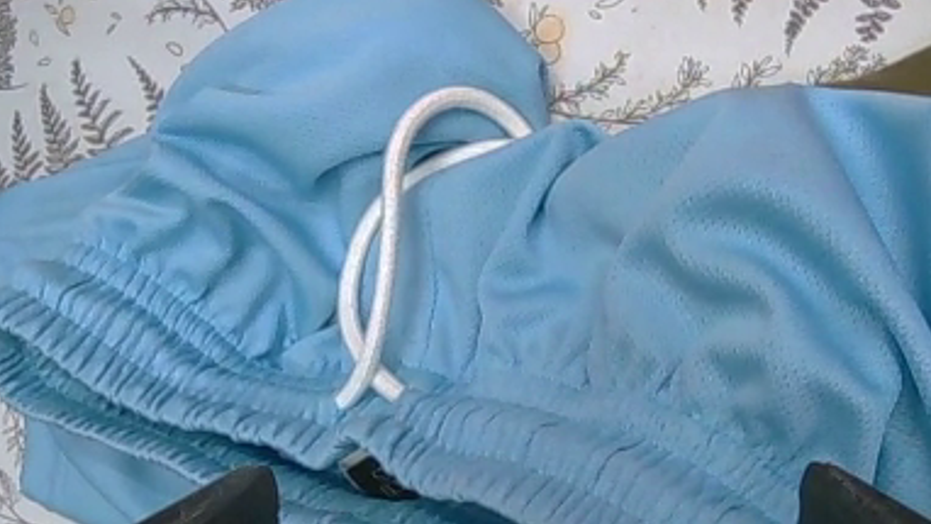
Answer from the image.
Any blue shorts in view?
yep

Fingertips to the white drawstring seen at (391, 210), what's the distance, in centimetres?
Roughly 14.5 cm.

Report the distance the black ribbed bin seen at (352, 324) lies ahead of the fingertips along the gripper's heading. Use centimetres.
I can't see the black ribbed bin here.

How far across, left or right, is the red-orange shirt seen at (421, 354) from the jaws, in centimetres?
I don't see any red-orange shirt in this image.

